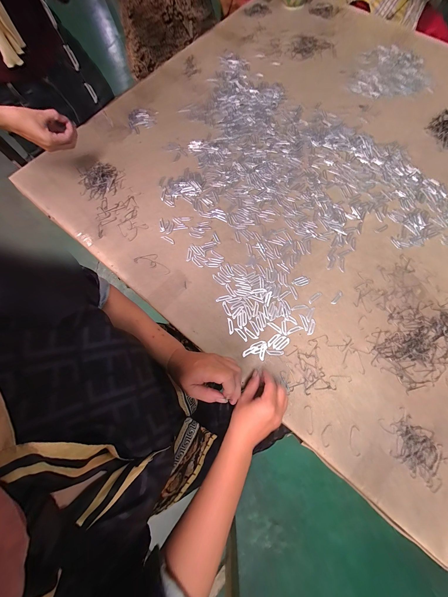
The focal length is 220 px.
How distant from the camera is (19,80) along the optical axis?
491 millimetres

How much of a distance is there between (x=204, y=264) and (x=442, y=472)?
22.91 inches

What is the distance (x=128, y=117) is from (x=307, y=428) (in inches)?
35.84

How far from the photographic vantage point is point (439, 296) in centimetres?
46.7

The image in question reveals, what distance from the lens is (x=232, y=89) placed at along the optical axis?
656mm

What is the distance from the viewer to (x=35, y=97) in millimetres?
524

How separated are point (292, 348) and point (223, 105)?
714mm

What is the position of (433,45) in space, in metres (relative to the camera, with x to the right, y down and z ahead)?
(0.683, -0.826, 0.709)

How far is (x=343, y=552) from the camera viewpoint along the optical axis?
95.6 centimetres

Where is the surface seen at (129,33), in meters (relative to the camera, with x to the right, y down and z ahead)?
(-0.376, -1.053, 0.863)

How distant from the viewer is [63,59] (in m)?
0.529

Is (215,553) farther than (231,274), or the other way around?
(231,274)

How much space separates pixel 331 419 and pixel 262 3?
137.6cm

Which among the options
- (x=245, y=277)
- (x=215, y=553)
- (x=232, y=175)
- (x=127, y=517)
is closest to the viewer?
(x=127, y=517)

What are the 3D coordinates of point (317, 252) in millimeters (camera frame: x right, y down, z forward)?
(216, -105, 500)

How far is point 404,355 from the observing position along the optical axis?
429 mm

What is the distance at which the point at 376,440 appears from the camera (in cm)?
39.4

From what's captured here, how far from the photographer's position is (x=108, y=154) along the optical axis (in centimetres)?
59.4

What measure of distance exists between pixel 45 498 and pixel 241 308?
1.209 feet

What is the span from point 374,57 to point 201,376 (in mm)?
1105

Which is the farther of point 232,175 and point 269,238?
point 232,175

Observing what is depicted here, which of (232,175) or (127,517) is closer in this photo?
(127,517)

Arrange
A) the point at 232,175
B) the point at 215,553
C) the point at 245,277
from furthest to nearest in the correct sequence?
the point at 232,175 > the point at 245,277 > the point at 215,553
